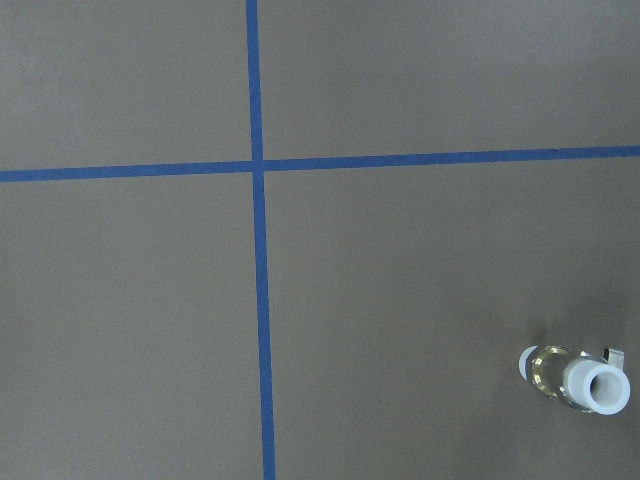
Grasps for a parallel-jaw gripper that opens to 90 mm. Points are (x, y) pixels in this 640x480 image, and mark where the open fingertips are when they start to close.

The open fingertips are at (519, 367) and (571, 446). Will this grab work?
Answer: No

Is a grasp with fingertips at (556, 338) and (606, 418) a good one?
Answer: Yes

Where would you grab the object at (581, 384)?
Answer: [[565, 420], [592, 339]]

